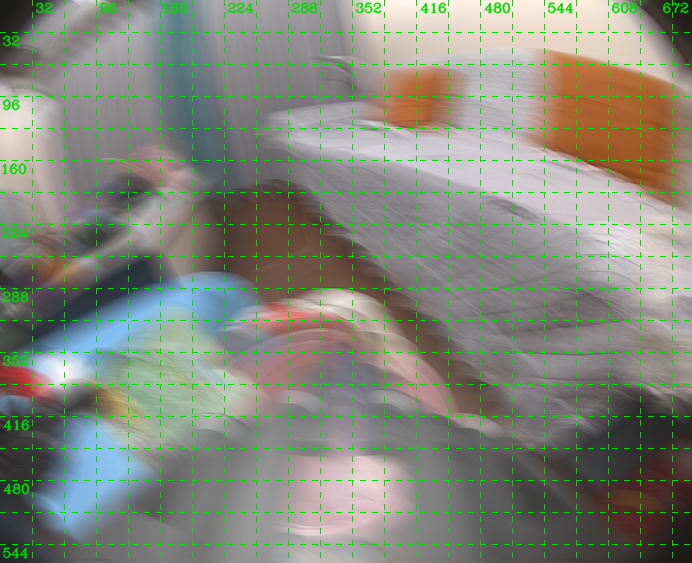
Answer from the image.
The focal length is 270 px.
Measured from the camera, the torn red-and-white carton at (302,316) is 11.7 cm away.
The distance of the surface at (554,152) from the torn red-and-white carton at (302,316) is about 84.5 cm.
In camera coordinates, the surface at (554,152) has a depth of 52.1 cm.
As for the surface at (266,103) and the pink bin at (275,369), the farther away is the surface at (266,103).
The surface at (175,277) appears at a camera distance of 49.0 cm.
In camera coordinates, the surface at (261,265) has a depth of 110.4 cm.
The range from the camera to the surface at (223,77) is 148.7 cm.
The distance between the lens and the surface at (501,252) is 33.4 cm.
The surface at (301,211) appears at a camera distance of 156.8 cm.
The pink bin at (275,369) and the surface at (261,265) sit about 84.1 cm from each other.
